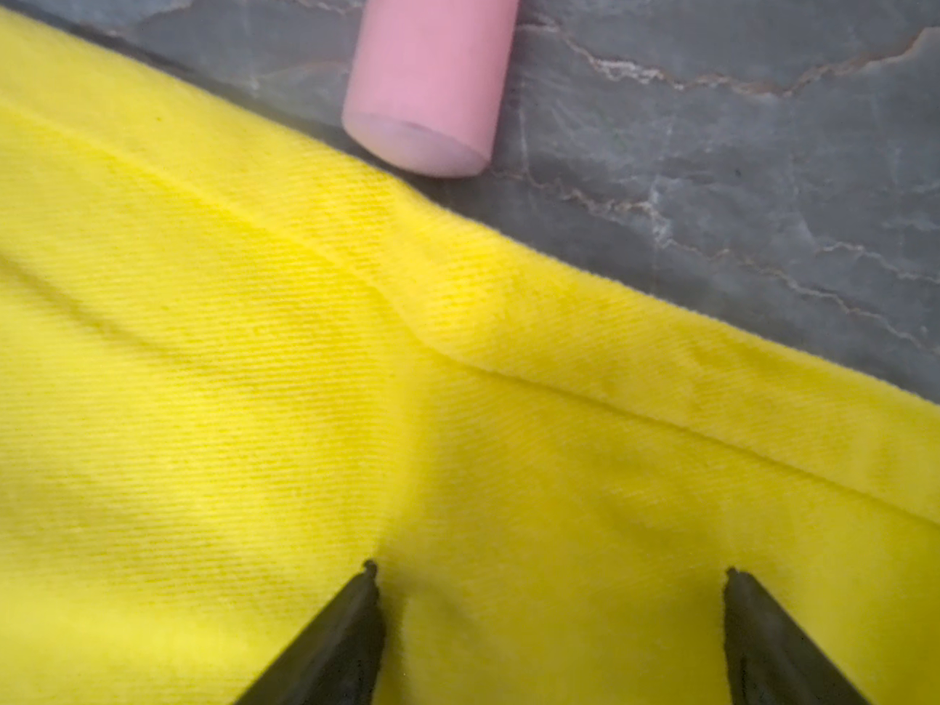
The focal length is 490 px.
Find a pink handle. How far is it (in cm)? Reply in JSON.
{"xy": [436, 39], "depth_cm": 8.1}
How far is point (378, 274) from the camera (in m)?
0.096
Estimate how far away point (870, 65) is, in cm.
10.4
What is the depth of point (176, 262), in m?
0.092
